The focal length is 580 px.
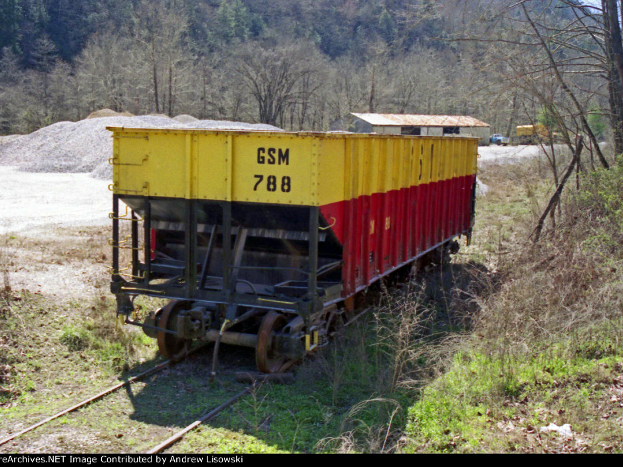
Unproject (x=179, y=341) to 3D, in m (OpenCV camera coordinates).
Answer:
(-1.95, 1.59, 8.47)

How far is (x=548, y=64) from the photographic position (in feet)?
44.8

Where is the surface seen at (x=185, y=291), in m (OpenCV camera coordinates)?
(-1.74, 0.80, 7.97)

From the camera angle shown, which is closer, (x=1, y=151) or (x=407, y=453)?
(x=407, y=453)

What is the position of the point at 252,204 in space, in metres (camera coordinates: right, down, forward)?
(-0.78, -0.39, 7.65)

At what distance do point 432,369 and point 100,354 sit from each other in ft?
15.3

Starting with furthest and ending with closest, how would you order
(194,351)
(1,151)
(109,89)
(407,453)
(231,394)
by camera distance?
(109,89), (1,151), (194,351), (231,394), (407,453)

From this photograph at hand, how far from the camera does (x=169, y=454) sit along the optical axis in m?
5.56

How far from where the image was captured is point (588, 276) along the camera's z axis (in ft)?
31.5

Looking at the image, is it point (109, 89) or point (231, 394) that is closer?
point (231, 394)

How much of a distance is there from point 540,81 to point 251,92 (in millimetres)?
56237

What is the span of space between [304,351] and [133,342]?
2.91 meters

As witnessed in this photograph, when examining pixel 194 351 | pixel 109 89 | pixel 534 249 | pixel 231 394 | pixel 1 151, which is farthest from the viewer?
pixel 109 89

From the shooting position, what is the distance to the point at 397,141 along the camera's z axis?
31.9 ft

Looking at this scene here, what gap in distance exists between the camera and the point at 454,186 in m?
13.7

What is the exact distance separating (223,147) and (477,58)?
9891mm

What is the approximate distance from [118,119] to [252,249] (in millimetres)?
32222

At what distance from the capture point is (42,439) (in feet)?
19.0

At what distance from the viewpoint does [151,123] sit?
122ft

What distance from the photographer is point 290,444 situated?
5.89 meters

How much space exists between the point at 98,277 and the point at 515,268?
807 centimetres

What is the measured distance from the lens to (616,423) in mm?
5460

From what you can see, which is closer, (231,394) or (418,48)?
(231,394)
